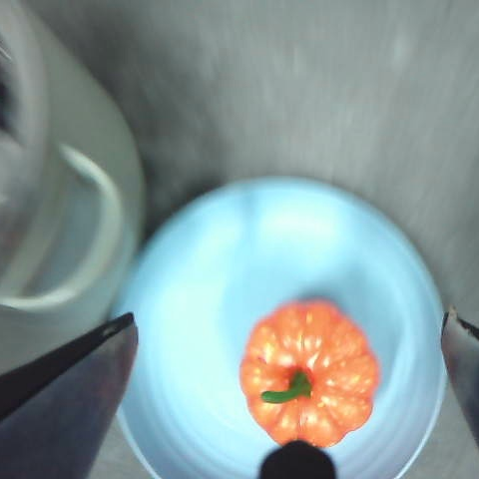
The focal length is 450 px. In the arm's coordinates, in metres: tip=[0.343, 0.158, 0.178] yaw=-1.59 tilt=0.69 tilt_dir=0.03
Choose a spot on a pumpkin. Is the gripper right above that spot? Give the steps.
Pumpkin: pixel (307, 383)
Where the gripper would land: (295, 351)
Offset right in the image ≈ 0.006 m
Offset up in the image ≈ -0.016 m
Image right, in the arm's axes = (cos(yaw), sin(yaw)) = (cos(-1.59), sin(-1.59)) = (-0.019, -1.000)
Image up, in the arm's axes = (-sin(yaw), cos(yaw)) = (1.000, -0.019)
Move = offset right × image right + offset up × image up = 0.006 × (-0.019, -1.000) + (-0.016) × (1.000, -0.019) = (-0.016, -0.006) m
New position = tip + move = (0.343, 0.158) + (-0.016, -0.006) = (0.327, 0.152) m
Distance to move = √((-0.016)² + (-0.006)²) = 0.017 m
Lined up (within 0.02 m)? 0.017 < 0.02, so yes
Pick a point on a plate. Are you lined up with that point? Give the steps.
Plate: pixel (194, 330)
Where the gripper would land: (295, 351)
Offset right in the image ≈ -0.067 m
Offset up in the image ≈ 0.017 m
Image right, in the arm's axes = (cos(yaw), sin(yaw)) = (cos(-1.59), sin(-1.59)) = (-0.019, -1.000)
Image up, in the arm's axes = (-sin(yaw), cos(yaw)) = (1.000, -0.019)
Move = offset right × image right + offset up × image up = -0.067 × (-0.019, -1.000) + 0.017 × (1.000, -0.019) = (0.018, 0.067) m
New position = tip + move = (0.343, 0.158) + (0.018, 0.067) = (0.361, 0.225) m
Distance to move = √(0.018² + 0.067²) = 0.069 m
Lined up (within 0.02 m)? 0.069 ≥ 0.02, so no
